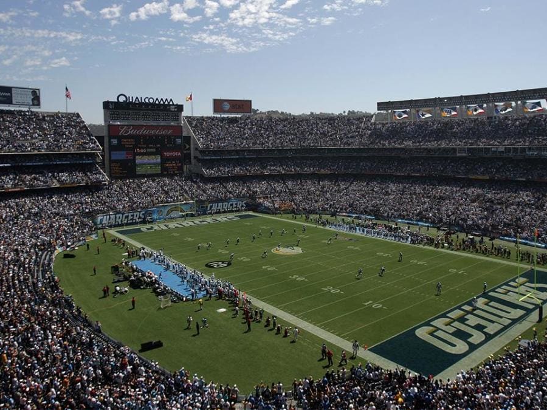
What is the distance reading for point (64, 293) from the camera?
3293cm

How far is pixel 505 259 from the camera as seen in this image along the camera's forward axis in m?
39.7

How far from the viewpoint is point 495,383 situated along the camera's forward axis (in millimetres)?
16685

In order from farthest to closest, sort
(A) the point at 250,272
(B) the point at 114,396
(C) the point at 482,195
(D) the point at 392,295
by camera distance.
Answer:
(C) the point at 482,195
(A) the point at 250,272
(D) the point at 392,295
(B) the point at 114,396

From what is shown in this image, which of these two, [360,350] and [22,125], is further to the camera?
[22,125]

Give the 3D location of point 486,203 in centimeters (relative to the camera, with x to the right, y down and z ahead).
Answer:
(2591, -15, 5577)

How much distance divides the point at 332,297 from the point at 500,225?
27893 mm

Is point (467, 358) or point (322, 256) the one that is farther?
point (322, 256)

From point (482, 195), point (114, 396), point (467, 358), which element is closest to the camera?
point (114, 396)

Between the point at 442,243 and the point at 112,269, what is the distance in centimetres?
3012

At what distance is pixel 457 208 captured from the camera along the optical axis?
185 feet

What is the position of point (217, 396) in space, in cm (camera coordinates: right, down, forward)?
(-207, 719, 1758)

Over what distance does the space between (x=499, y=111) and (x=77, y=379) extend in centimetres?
6707

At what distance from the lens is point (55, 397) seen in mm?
17065

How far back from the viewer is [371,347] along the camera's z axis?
77.7ft

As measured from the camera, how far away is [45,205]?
54.9 metres

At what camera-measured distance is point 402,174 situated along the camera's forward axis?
71620mm

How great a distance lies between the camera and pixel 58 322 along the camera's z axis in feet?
80.8

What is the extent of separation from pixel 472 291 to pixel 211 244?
25.5 metres

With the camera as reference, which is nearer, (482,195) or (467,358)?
(467,358)

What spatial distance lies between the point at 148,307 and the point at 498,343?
810 inches

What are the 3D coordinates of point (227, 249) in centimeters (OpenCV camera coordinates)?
(-444, 432, 4500)

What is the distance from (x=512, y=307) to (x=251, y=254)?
73.2 ft
